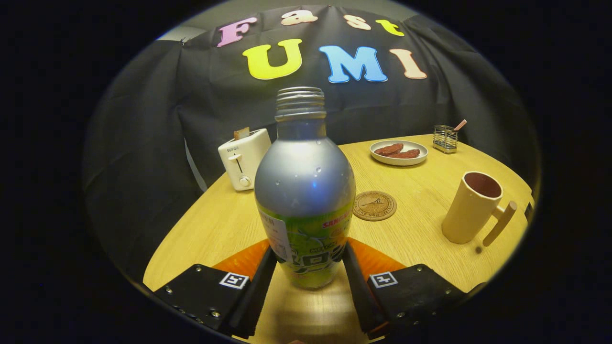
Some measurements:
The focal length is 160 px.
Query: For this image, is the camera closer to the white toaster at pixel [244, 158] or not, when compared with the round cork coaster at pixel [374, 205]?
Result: No
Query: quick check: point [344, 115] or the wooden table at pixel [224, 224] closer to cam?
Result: The wooden table at pixel [224, 224]
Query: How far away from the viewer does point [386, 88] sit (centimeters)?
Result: Roughly 63.8 cm
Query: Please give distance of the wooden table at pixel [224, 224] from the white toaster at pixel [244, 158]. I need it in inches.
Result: Roughly 7.7 in
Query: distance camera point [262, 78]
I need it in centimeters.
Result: Roughly 58.4 cm
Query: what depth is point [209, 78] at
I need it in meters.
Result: Roughly 0.522 m
